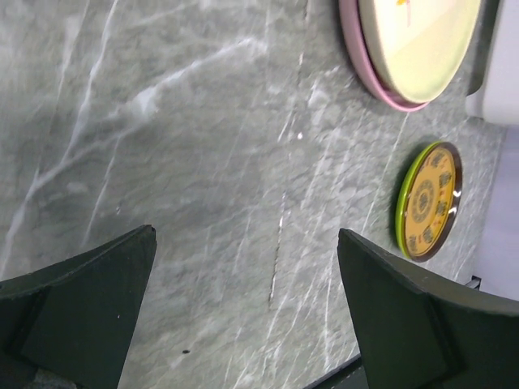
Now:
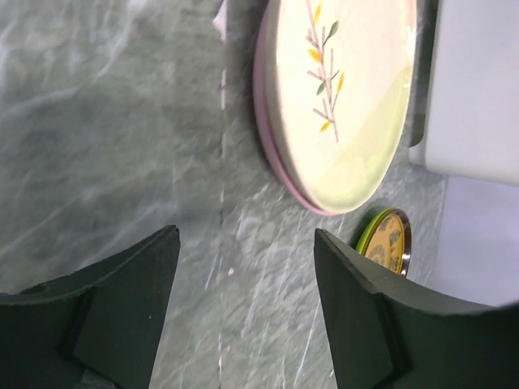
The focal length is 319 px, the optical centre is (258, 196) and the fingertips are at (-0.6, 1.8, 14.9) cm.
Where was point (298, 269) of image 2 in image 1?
[354, 167]
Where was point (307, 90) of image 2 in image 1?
out of view
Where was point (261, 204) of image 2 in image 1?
[331, 83]
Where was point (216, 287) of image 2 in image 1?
[286, 143]
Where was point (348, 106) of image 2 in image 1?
out of view
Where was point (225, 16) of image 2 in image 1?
out of view
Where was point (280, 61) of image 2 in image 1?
out of view
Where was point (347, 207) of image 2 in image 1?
[412, 98]
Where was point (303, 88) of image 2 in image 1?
out of view
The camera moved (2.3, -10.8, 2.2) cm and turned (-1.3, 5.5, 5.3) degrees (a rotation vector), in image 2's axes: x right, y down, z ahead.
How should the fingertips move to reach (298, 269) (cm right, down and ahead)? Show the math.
Match in image 1: (354, 167)
Lens distortion: small
With the camera's turn undone = (354, 167) rotated by (1.3, -5.5, -5.3) degrees = (318, 153)
Disparity in y = 153 - 269 = -116 px
Pixels from centre = 153 - 196 = -43 px
Depth = (focal length * move down - pixels from centre * move ahead) / disparity = (319 * (-10.8) - (-43) * 2.2) / (-116) = (-3445.2 - (-94.6)) / (-116) = -3350.6 / (-116) = 28.9 cm
Right of the camera = (x - centre x) * depth / focal length = (298 - 258) * 28.9 / 319 = 3.6 cm
Down from the camera = (y - centre y) * depth / focal length = (269 - 196) * 28.9 / 319 = 6.6 cm
Offset = (right, down, depth) - fingertips = (3.6, 6.6, 28.9) - (-0.6, 1.8, 14.9) = (4.2, 4.8, 14.0) cm
Between the fingers? no
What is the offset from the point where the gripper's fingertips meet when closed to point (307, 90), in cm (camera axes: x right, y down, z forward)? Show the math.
Match in image 1: out of view, so can't triangulate
Depth by eye: about 18.7 cm
Right of the camera = (x - centre x) * depth / focal length = (307 - 258) * 18.7 / 319 = 2.9 cm
Down from the camera = (y - centre y) * depth / focal length = (90 - 196) * 18.7 / 319 = -6.2 cm
Offset = (right, down, depth) - fingertips = (2.9, -6.2, 18.7) - (-0.6, 1.8, 14.9) = (3.5, -8.0, 3.8) cm
Between the fingers? no
